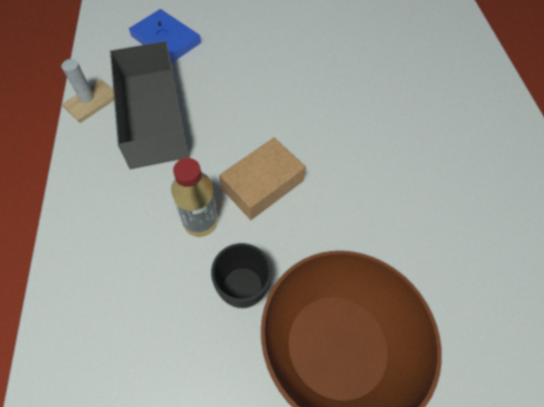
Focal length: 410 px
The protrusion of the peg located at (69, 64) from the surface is 6.8 cm.
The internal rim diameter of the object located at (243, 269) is 6.0 cm.
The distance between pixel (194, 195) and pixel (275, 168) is 13.5 cm.
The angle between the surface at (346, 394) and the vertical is 89°.
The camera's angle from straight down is 28°.
